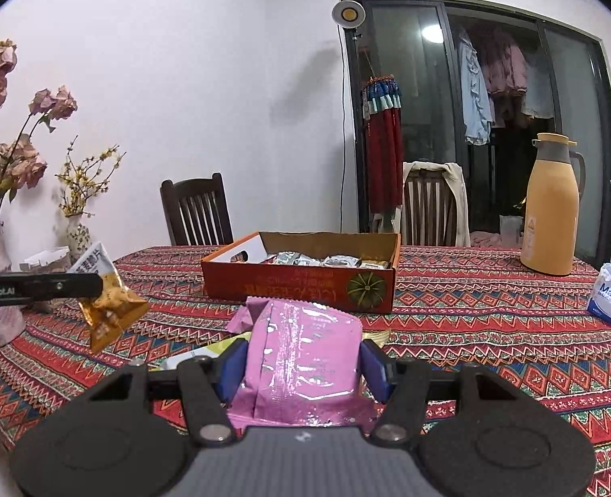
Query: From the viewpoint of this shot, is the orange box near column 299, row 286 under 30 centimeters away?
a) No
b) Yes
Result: a) No
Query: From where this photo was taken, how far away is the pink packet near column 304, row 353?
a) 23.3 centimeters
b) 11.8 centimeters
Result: b) 11.8 centimeters
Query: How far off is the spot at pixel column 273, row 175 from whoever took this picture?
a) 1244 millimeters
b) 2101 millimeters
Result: b) 2101 millimeters
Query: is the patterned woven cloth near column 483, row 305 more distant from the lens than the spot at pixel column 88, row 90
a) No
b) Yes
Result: a) No
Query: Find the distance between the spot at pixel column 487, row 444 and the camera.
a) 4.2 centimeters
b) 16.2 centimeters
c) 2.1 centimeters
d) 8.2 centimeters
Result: a) 4.2 centimeters
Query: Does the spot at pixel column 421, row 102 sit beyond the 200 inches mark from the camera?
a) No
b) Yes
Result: a) No
